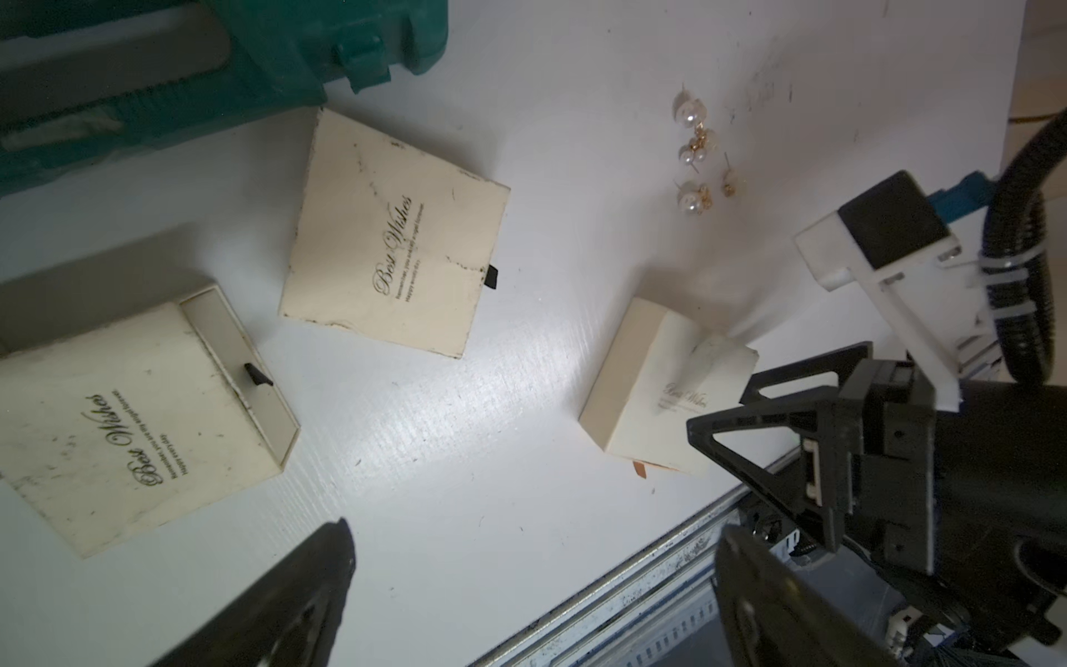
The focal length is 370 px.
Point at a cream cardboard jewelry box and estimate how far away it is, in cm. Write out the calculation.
Position in the image: (142, 427)
Edge pixels: (96, 329), (178, 516)
Size in the image = √((178 − 96)² + (516 − 329)²) = 204 px
Physical size ≈ 7.5 cm
Distance from the camera = focal length × physical size ÷ size in the image = 370 × 7.5 ÷ 204 = 13.6 cm
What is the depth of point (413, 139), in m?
0.17
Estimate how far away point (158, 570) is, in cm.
18.8
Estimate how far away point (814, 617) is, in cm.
6.5
